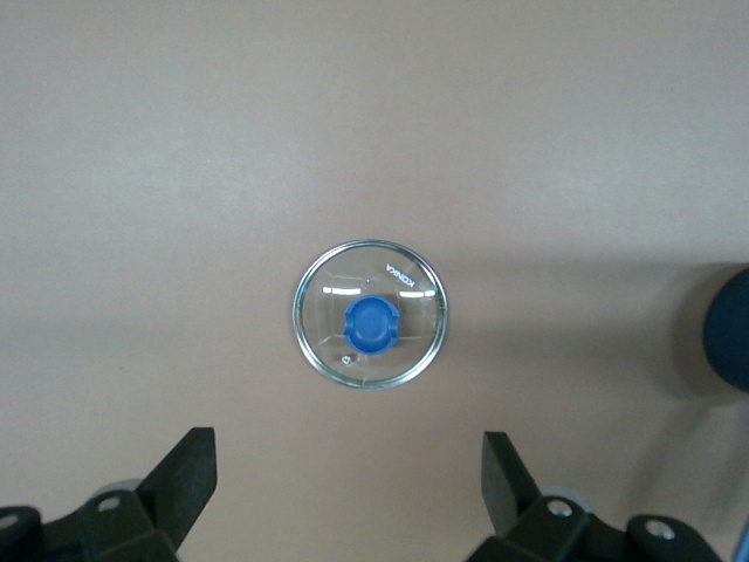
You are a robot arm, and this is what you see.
[request] What depth does the camera see the blue knob @ (370, 330) at? Reply in plain English.
[reply] The blue knob @ (370, 330) sits about 18.1 inches away.
[request] Is my end effector aligned on the blue knob @ (370, 330) inside 0.78 inches? Return a boolean.
[reply] True
